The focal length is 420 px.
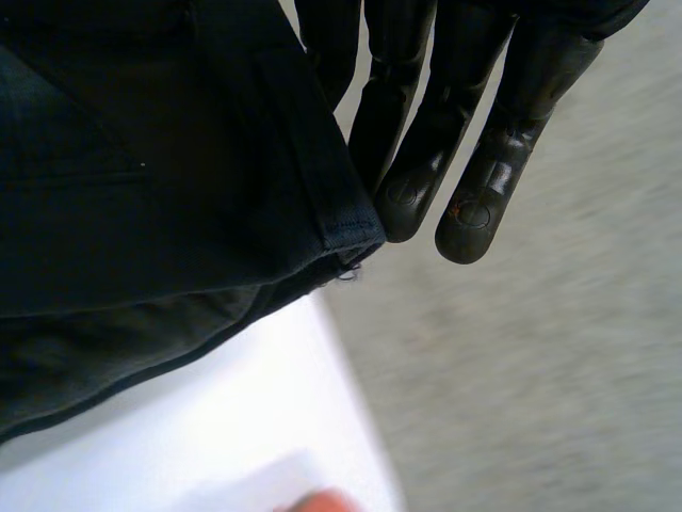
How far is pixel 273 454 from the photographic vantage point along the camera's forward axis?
15.62 inches

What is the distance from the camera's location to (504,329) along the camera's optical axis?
543 mm

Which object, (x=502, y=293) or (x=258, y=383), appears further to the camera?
(x=502, y=293)

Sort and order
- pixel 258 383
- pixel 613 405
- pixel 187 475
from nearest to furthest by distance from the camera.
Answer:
pixel 187 475 → pixel 258 383 → pixel 613 405

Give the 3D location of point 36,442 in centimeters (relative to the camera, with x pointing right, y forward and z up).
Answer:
(-16.5, 22.9, -10.4)

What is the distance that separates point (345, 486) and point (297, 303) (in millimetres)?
228

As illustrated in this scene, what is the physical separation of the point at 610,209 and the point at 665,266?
8.7 centimetres

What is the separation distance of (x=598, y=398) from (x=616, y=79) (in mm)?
381

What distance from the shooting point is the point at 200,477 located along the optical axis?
314 millimetres

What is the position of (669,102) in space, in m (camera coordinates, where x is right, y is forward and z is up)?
(0.373, 0.467, 0.168)

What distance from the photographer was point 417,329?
0.58 m

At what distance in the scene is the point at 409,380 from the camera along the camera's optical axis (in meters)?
0.59

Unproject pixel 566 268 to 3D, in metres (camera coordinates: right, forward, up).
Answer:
(0.282, 0.514, -0.019)

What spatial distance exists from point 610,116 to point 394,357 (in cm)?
40.6

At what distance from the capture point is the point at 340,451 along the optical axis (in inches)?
20.05

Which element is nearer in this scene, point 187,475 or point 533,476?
point 187,475

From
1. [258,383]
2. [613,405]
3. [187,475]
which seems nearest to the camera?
[187,475]

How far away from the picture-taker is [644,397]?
19.36 inches

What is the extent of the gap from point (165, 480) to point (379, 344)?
0.37 metres

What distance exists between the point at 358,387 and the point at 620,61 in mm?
534

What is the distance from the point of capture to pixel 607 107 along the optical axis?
0.49 m

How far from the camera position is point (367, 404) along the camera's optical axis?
2.029ft
